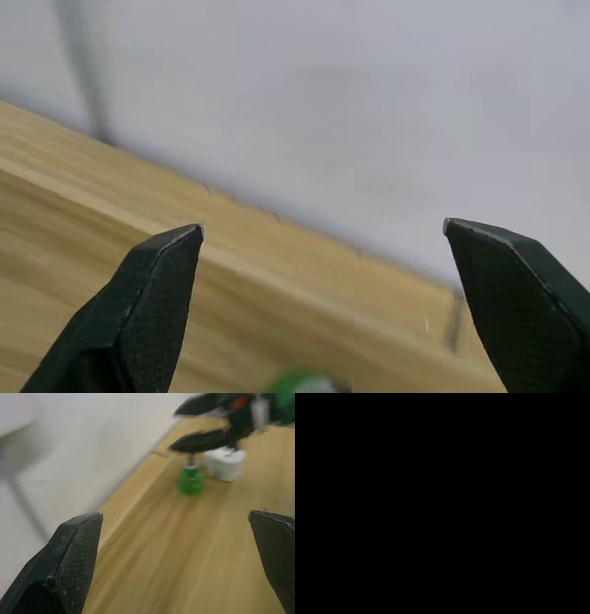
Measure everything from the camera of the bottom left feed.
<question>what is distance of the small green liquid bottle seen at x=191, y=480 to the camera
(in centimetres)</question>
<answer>Around 36.1 centimetres</answer>
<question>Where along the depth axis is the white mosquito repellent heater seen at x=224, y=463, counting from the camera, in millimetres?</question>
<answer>Around 374 millimetres</answer>
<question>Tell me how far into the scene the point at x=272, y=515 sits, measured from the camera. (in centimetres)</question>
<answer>Around 8.5 centimetres</answer>
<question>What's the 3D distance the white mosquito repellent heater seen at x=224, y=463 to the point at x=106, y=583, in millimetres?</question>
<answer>Around 272 millimetres</answer>
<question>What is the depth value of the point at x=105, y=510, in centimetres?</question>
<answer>Around 36.8 centimetres</answer>
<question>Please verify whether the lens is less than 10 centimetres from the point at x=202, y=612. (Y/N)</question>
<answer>N</answer>
